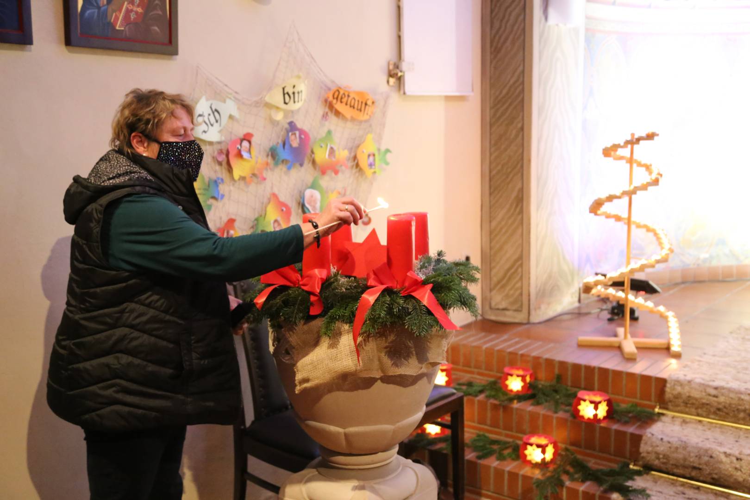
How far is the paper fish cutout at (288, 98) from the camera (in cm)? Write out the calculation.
Opposite edges: (269, 109), (306, 85)
Physical span ≈ 17.2 cm
Apparent span = √((306 − 269)² + (109 − 85)²) = 44 px
Focal length ≈ 740 px
Distance = focal length × physical span ÷ apparent span = 740 × 17.2 ÷ 44 = 289.3 cm
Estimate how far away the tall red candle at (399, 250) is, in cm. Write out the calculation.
Opposite edges: (399, 214), (400, 286)
Physical span ≈ 17.1 cm
Apparent span = √((400 − 399)² + (286 − 214)²) = 72 px
Distance = focal length × physical span ÷ apparent span = 740 × 17.1 ÷ 72 = 175.8 cm
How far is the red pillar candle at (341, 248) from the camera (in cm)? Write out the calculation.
Opposite edges: (341, 225), (341, 269)
Physical span ≈ 11.2 cm
Apparent span = 269 − 225 = 44 px
Distance = focal length × physical span ÷ apparent span = 740 × 11.2 ÷ 44 = 188.4 cm
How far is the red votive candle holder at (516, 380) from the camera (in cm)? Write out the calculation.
Opposite edges: (501, 379), (532, 379)
Physical span ≈ 14.7 cm
Apparent span = 532 − 501 = 31 px
Distance = focal length × physical span ÷ apparent span = 740 × 14.7 ÷ 31 = 350.9 cm
